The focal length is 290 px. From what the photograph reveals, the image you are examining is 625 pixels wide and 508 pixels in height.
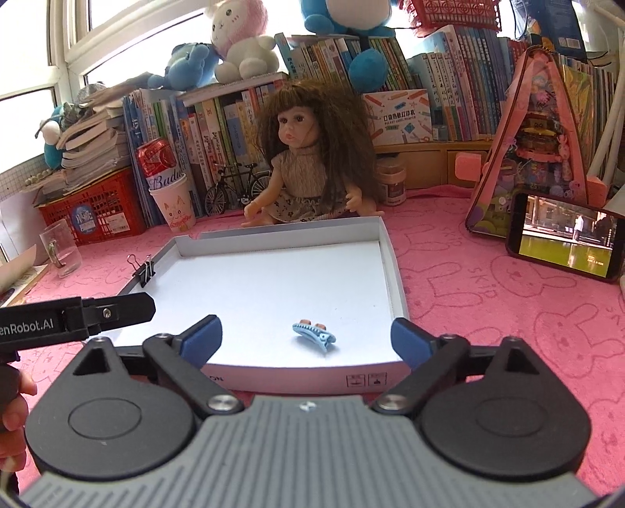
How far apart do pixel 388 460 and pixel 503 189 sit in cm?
36.2

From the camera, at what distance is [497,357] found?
0.070 metres

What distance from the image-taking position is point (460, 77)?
41.0 centimetres

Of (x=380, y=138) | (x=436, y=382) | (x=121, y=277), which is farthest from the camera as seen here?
(x=380, y=138)

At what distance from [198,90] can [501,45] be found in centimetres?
61.5

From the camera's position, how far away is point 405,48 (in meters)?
0.470

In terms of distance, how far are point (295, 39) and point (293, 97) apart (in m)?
0.209

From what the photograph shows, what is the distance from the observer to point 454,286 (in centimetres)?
26.9

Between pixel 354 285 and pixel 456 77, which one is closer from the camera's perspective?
pixel 354 285

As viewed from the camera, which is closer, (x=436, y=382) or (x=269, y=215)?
(x=436, y=382)

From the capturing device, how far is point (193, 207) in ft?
1.874

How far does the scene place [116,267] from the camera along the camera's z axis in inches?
17.15

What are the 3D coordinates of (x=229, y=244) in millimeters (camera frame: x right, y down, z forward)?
(-112, -8, 398)

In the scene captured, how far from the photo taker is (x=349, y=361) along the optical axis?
0.701ft

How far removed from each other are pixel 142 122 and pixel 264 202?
0.325 meters

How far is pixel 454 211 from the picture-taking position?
41.9 cm

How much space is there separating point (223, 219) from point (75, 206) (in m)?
0.426

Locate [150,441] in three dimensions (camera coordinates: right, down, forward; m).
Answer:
(-0.030, 0.036, 0.039)

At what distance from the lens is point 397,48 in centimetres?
44.1

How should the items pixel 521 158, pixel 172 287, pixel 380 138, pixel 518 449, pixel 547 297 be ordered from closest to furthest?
pixel 518 449 < pixel 547 297 < pixel 521 158 < pixel 172 287 < pixel 380 138

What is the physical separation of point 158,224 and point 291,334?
0.485 metres

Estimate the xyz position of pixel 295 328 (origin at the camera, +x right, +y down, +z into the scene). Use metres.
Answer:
(-0.012, 0.066, 0.238)
